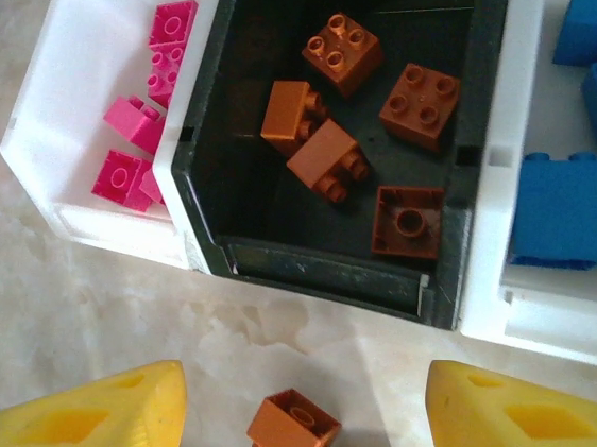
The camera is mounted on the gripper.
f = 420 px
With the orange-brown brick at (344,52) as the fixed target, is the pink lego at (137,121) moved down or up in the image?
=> up
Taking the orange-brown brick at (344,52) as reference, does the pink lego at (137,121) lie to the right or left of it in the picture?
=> left
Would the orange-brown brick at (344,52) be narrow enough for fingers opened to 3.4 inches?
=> yes
